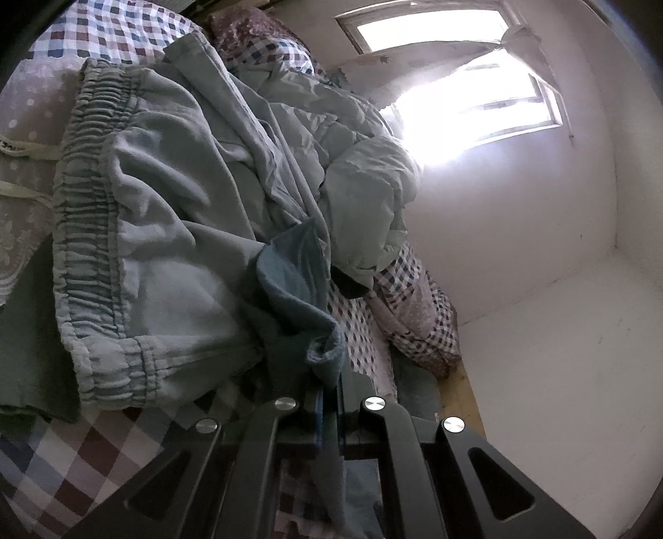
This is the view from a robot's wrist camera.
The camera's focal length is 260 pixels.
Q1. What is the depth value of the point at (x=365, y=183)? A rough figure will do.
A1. The camera depth at the point at (x=365, y=183) is 20 inches.

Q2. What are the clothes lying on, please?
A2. The clothes are lying on checked and patterned fabric, which looks like bedding.

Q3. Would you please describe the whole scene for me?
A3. A pale grey garment with a gathered elastic band lies in a rumpled pile with other fabric, including a puffy pale piece and a blue-grey cloth near the gripper. Checked and patterned fabrics are spread underneath and around the pile. Behind it are plain pale walls and a bright window with a light curtain tied up across it.

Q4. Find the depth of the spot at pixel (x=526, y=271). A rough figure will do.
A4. Looking through the camera, the spot at pixel (x=526, y=271) is about 54 inches away.

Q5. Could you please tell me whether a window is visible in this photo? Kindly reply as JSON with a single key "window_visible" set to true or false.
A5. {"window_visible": true}

